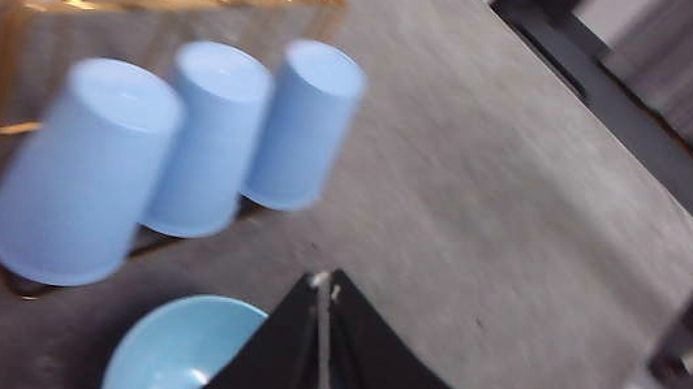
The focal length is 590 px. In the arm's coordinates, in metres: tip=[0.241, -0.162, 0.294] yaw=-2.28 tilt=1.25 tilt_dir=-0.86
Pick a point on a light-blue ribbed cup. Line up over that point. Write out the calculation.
Light-blue ribbed cup: pixel (60, 216)
Where the gripper would land: below the picture
Gap right in the picture ≈ -0.075 m
Gap up in the picture ≈ 0.136 m
Picture right, in the arm's axes = (cos(yaw), sin(yaw)) = (cos(-2.28), sin(-2.28)) = (-0.651, -0.759)
Picture up, in the arm's axes = (-sin(yaw), cos(yaw)) = (0.759, -0.651)
Move = gap right × picture right + gap up × picture up = -0.075 × (-0.651, -0.759) + 0.136 × (0.759, -0.651) = (0.152, -0.032) m
Target = tip + move = (0.241, -0.162) + (0.152, -0.032) = (0.393, -0.194) m
Length of the move = √(0.152² + (-0.032)²) = 0.155 m
Lined up to begin with (within 0.02 m)? 0.155 ≥ 0.02, so no
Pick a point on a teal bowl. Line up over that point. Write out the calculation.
Teal bowl: pixel (181, 344)
Where the gripper would land: below the picture
Gap right in the picture ≈ 0.012 m
Gap up in the picture ≈ 0.123 m
Picture right, in the arm's axes = (cos(yaw), sin(yaw)) = (cos(-2.28), sin(-2.28)) = (-0.651, -0.759)
Picture up, in the arm's axes = (-sin(yaw), cos(yaw)) = (0.759, -0.651)
Move = gap right × picture right + gap up × picture up = 0.012 × (-0.651, -0.759) + 0.123 × (0.759, -0.651) = (0.086, -0.089) m
Target = tip + move = (0.241, -0.162) + (0.086, -0.089) = (0.327, -0.251) m
Length of the move = √(0.086² + (-0.089)²) = 0.124 m
Lined up to begin with (within 0.02 m)? 0.124 ≥ 0.02, so no
